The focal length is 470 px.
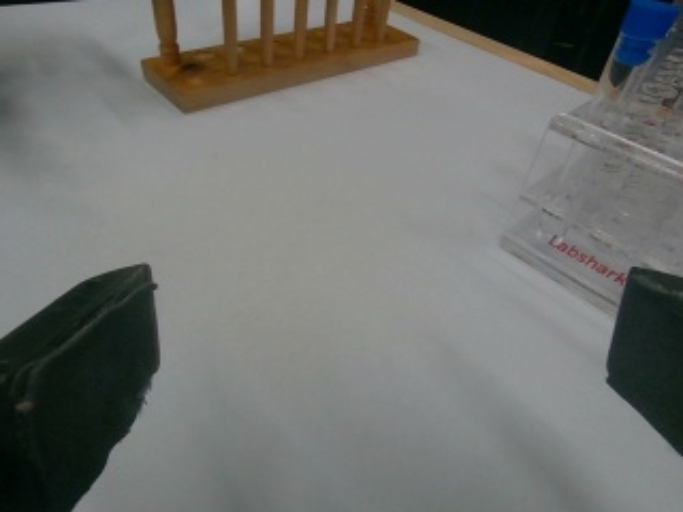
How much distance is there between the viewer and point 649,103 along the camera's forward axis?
0.640ft

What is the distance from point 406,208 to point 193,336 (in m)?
0.136

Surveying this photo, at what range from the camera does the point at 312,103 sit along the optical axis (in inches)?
13.68

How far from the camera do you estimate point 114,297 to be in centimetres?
7.3

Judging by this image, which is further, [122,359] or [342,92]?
[342,92]

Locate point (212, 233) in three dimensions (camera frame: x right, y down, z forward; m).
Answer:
(-0.065, -0.011, 0.231)

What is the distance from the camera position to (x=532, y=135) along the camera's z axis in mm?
342

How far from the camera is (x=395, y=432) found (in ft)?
0.535

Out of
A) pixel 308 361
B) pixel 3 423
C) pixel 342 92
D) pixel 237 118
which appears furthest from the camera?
pixel 342 92

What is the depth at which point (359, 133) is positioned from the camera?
32.1cm

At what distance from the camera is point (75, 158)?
0.877ft

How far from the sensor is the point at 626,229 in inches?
7.77

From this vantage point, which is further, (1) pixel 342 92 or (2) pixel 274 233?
(1) pixel 342 92

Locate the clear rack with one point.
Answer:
[660,169]

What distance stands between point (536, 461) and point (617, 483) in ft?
0.089

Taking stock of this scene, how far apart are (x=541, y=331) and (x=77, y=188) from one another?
0.244 meters

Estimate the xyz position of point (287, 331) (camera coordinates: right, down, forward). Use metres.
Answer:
(-0.022, 0.031, 0.191)

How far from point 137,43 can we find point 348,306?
34.3 cm
